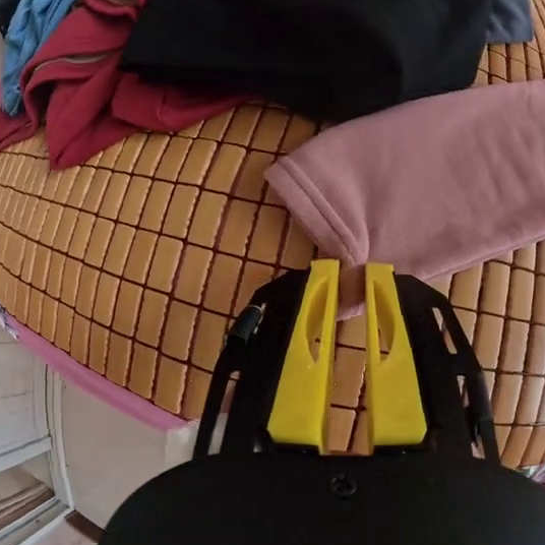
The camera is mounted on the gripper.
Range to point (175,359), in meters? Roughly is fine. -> It's roughly 0.21 m from the lens.
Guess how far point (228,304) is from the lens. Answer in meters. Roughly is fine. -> 0.20 m from the camera.
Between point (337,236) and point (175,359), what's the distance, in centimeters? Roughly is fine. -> Estimated: 15 cm.
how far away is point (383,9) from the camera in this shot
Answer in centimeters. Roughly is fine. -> About 12 cm from the camera.
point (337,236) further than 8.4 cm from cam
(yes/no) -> Yes.
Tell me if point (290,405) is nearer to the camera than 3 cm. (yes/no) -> No.
